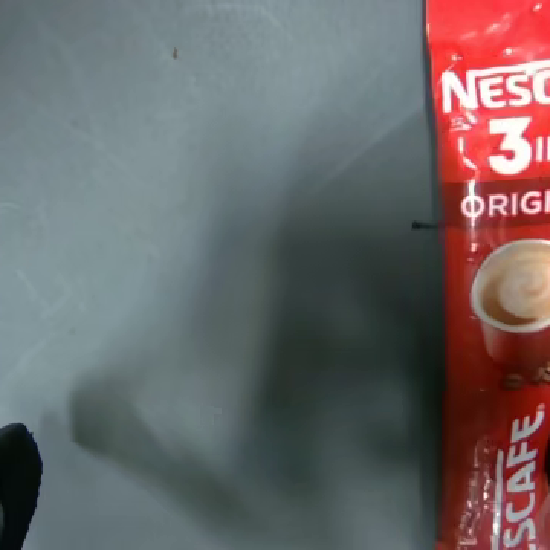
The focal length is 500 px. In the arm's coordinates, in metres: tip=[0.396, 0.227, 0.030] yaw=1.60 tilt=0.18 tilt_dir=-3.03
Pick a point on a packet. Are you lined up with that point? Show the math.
Packet: pixel (533, 58)
Going straight down, the gripper lands at: (293, 428)
Gap right in the picture ~ 0.038 m
Gap up in the picture ~ 0.071 m
Picture right, in the arm's axes = (cos(yaw), sin(yaw)) = (cos(1.60), sin(1.60)) = (-0.029, 1.000)
Picture up, in the arm's axes = (-sin(yaw), cos(yaw)) = (-1.000, -0.029)
Move = gap right * picture right + gap up * picture up = 0.038 * (-0.029, 1.000) + 0.071 * (-1.000, -0.029) = (-0.072, 0.036) m
Goal = tip + move = (0.396, 0.227) + (-0.072, 0.036) = (0.324, 0.263) m
Length of the move = sqrt((-0.072)**2 + 0.036**2) = 0.080 m
Lined up (within 0.02 m)? 0.080 >= 0.02, so no
